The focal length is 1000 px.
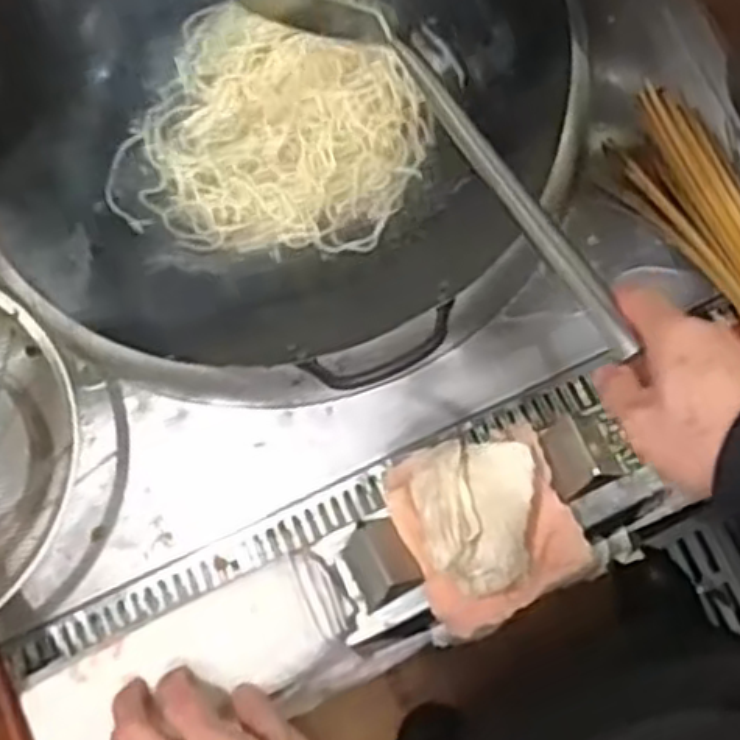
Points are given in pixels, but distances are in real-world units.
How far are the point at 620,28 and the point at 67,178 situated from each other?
495 millimetres

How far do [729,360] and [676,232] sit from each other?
0.289 m

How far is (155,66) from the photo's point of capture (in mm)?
794

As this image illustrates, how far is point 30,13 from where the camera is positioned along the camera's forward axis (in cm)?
72.1

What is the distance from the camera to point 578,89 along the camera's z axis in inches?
31.57

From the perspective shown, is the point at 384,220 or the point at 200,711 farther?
the point at 384,220

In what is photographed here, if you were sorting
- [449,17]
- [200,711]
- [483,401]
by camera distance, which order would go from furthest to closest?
[483,401], [449,17], [200,711]

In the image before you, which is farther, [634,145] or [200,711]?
[634,145]

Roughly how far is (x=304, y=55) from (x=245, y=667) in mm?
455

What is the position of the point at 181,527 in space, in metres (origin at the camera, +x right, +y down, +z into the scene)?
(-0.146, 0.122, 0.843)

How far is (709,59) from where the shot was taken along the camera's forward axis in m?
0.841

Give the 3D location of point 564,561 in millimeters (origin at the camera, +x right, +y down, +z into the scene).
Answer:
(140, 134, 712)

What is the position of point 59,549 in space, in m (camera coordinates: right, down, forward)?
(-0.235, 0.134, 0.832)

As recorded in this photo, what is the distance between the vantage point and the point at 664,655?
0.825m

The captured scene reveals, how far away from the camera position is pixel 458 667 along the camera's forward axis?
1.398 metres

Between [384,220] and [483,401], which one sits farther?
[483,401]

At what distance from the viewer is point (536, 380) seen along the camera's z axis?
32.41 inches

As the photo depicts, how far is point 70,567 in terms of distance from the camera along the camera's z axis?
833mm

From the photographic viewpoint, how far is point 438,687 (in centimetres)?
144.3

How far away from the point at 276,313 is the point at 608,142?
30.8 cm

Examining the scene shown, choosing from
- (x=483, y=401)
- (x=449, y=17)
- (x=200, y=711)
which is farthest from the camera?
(x=483, y=401)

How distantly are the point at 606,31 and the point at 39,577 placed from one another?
0.660 metres

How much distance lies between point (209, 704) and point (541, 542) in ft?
0.794
